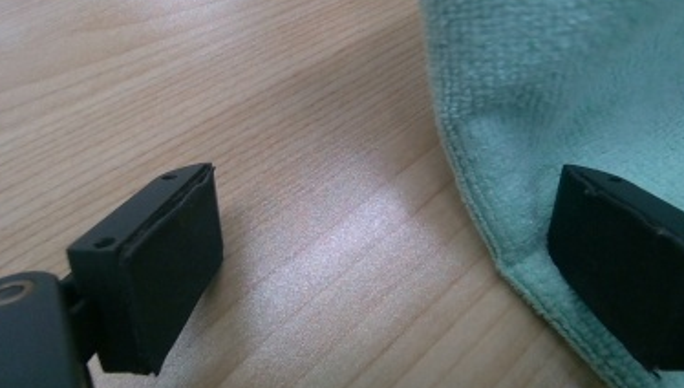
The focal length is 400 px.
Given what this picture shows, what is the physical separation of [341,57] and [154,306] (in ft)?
0.299

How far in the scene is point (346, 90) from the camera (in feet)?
0.397

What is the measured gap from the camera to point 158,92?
121 mm

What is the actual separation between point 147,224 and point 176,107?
6.1cm

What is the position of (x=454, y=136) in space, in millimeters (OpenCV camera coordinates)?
(25, -13, 88)

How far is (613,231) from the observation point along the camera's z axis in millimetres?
69

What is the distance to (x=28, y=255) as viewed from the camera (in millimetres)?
100

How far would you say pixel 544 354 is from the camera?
0.089m

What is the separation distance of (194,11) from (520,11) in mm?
108

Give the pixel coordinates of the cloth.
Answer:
(595, 83)

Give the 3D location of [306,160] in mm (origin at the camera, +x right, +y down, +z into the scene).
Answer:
(-10, -9, 111)

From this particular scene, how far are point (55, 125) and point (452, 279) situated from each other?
0.119 m

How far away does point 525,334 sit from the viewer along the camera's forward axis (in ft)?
0.298

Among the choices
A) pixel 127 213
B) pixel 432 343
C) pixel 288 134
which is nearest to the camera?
pixel 127 213

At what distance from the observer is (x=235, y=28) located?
0.433 feet

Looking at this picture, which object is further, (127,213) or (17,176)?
(17,176)

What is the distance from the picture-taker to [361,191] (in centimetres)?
10.7
